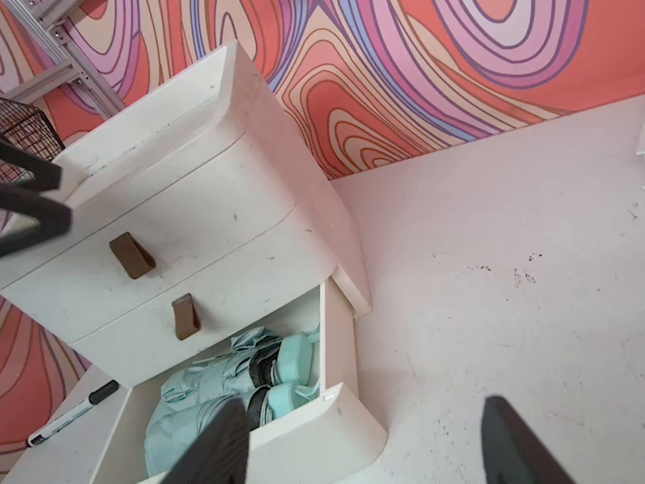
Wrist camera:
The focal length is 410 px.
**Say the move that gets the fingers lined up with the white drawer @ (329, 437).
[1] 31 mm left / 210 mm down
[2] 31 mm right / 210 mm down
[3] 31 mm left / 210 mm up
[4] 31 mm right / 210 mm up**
[1] 31 mm left / 210 mm down

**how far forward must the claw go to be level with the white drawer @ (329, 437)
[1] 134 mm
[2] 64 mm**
[1] 134 mm

